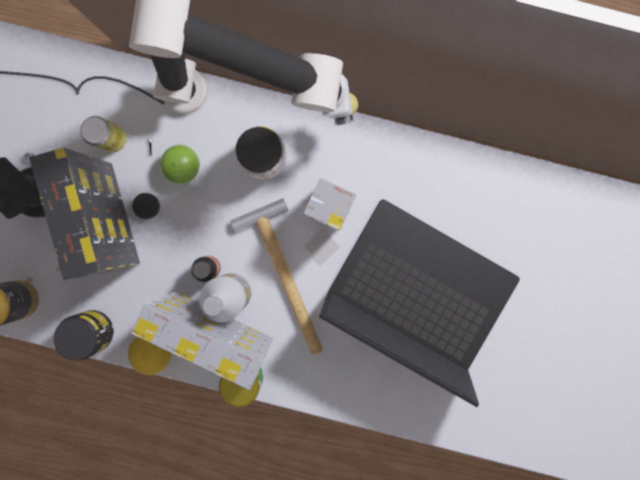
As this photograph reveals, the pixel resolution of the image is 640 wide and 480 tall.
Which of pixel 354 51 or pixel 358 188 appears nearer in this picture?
pixel 358 188

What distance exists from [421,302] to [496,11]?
1.880 feet

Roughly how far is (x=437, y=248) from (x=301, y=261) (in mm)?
262

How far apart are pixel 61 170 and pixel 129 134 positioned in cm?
31.8

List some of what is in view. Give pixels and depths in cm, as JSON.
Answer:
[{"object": "jar", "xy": [83, 335], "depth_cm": 146.5}]

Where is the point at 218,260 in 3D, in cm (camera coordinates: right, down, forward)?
(-19.6, 4.0, 158.5)

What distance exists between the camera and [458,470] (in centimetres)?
251.1

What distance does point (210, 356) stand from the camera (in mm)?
1298

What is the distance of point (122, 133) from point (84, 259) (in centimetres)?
35.1

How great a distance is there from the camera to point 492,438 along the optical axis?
5.214ft

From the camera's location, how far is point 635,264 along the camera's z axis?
1.586 m

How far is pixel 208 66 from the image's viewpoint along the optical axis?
2.428 m

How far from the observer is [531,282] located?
5.204 ft

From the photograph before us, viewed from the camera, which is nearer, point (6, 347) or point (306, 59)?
point (306, 59)

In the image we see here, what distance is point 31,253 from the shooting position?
1586 millimetres

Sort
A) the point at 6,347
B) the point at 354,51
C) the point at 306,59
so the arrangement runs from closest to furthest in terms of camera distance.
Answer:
1. the point at 306,59
2. the point at 354,51
3. the point at 6,347

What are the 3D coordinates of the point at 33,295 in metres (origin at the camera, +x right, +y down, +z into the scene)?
(-0.544, 0.105, 1.560)

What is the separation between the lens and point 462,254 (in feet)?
5.163
